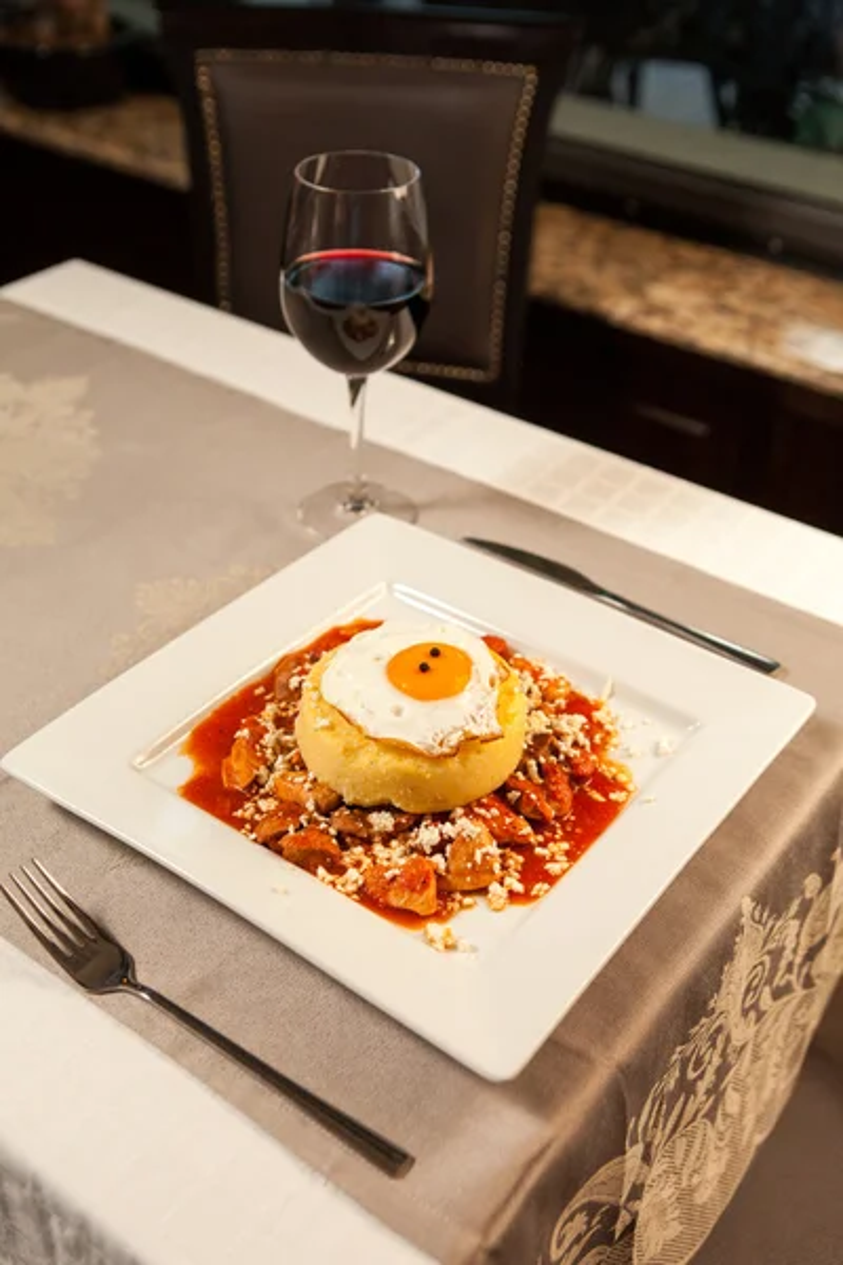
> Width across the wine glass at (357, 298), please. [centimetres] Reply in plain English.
About 8.2 cm across.
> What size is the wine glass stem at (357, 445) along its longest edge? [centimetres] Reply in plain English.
I make the wine glass stem at (357, 445) about 7.9 cm.
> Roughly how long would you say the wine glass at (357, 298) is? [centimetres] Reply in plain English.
close to 20.7 cm
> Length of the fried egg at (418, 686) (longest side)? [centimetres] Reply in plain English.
close to 8.0 cm
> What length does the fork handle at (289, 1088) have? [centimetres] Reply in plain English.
About 13.9 cm.
